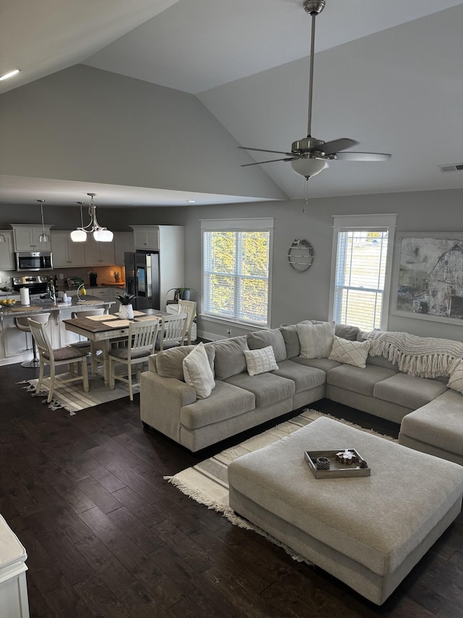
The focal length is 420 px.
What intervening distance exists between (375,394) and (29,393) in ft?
14.1

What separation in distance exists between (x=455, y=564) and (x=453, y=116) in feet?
11.8

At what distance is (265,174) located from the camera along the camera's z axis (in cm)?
616

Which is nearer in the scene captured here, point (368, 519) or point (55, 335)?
point (368, 519)

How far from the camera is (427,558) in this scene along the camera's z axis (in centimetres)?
282

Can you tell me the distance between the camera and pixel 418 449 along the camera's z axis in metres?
3.83

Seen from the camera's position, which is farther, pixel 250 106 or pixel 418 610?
pixel 250 106

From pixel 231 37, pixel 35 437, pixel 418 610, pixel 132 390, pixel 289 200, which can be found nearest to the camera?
pixel 418 610

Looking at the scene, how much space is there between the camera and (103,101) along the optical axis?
4.22 metres

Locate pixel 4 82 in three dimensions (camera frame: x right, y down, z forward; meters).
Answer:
(-1.54, -1.54, 2.86)

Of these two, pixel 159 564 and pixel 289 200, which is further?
pixel 289 200

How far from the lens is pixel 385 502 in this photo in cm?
259

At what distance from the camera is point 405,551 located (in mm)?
2354

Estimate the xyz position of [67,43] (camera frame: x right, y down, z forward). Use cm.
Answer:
(-100, -162, 258)

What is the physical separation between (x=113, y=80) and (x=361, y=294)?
399cm

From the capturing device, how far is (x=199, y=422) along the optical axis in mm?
3844

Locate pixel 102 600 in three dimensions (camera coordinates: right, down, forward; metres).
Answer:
(-0.76, 1.70, 2.46)

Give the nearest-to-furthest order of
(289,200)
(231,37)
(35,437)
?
(231,37)
(35,437)
(289,200)

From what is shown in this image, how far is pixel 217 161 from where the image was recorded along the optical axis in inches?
213

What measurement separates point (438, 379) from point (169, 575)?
3519 mm

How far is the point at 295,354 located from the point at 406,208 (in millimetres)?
2311

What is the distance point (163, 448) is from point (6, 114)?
336 cm

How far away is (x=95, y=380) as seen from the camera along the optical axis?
606 cm
